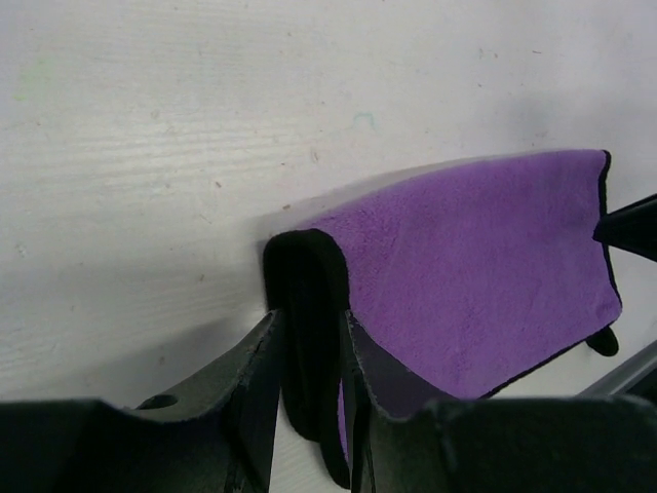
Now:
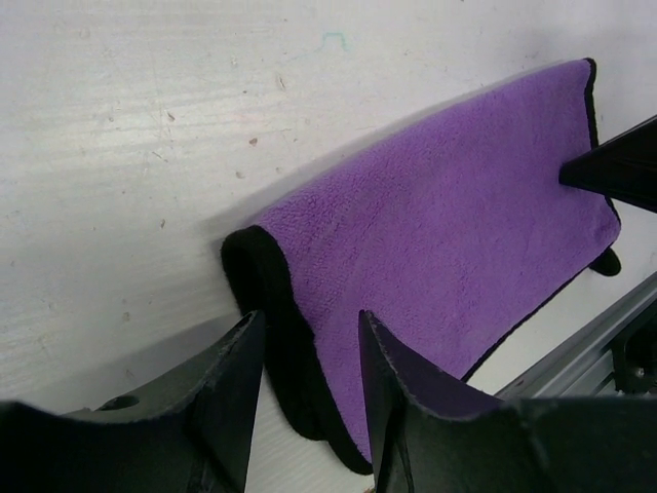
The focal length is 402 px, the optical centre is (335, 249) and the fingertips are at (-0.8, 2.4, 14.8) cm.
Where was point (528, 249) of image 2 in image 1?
[532, 307]
